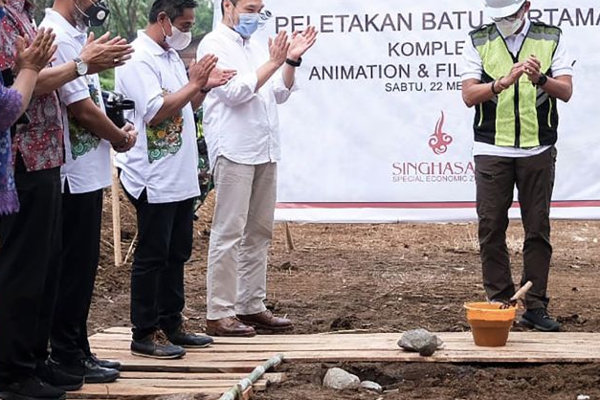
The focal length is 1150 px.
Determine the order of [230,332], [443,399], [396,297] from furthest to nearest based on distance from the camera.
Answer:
1. [396,297]
2. [230,332]
3. [443,399]

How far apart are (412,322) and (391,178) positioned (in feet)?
5.90

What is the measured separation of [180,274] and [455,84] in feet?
10.9

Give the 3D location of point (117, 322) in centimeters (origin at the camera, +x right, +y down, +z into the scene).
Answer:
(-108, 72, 685)

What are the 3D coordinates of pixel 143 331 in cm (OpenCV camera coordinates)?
(-72, 61, 533)

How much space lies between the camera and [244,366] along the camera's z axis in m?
5.09

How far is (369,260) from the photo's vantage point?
9480 mm

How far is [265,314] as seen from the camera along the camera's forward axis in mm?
6241

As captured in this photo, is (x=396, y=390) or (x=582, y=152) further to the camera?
(x=582, y=152)

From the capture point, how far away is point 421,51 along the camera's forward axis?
811cm

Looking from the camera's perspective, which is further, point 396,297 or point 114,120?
point 396,297

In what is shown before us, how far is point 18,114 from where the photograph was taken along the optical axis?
3.65m

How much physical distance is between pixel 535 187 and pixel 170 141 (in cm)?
203

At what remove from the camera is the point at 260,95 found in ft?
19.4

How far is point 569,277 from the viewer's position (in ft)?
27.4

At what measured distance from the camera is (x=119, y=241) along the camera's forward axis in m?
8.97

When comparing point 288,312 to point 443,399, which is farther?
point 288,312

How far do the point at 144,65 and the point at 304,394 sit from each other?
63.7 inches

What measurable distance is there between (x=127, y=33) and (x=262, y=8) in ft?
83.9

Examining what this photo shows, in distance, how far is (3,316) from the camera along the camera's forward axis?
4081mm

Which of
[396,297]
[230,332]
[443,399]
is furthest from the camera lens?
[396,297]

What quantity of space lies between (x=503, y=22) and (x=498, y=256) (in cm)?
124

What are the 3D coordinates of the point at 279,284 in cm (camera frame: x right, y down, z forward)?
(-14, 60, 815)
